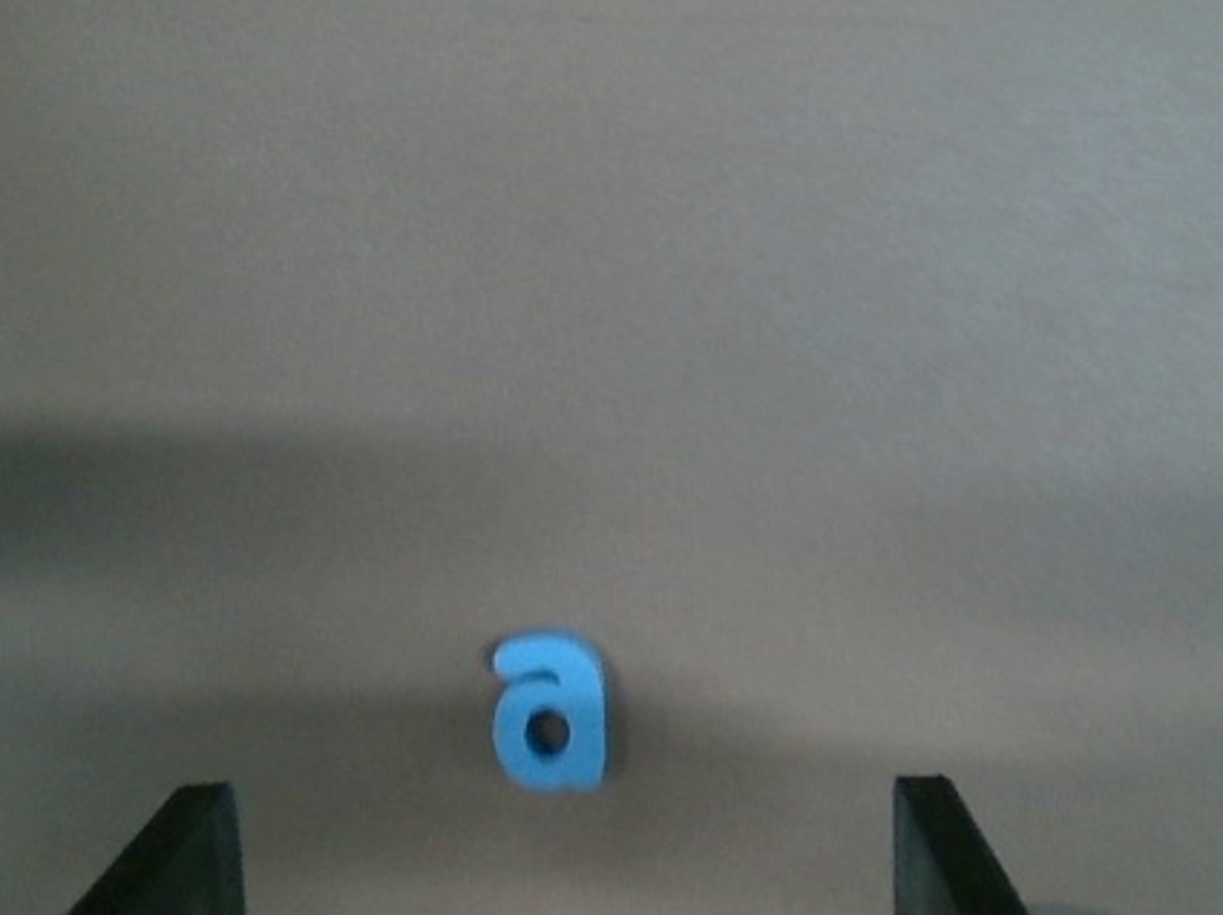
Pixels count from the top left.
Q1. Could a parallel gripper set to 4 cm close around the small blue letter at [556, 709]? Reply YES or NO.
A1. YES.

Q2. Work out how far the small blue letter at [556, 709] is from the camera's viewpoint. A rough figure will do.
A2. Around 10 in.

